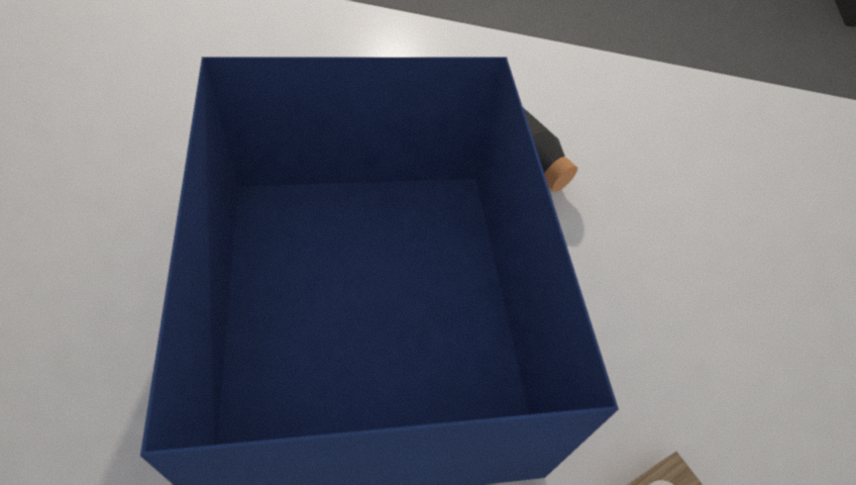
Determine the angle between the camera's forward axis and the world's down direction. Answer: roughly 36 deg
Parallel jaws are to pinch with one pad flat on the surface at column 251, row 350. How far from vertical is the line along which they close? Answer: roughly 0 deg
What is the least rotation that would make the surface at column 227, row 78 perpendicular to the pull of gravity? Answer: roughly 90 deg
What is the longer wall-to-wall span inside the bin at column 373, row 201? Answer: roughly 26.2cm
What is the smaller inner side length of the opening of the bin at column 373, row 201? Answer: roughly 21.2cm
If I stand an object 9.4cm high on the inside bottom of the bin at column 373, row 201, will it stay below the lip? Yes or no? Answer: yes
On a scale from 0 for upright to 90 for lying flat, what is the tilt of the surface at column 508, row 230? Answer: roughly 0 deg
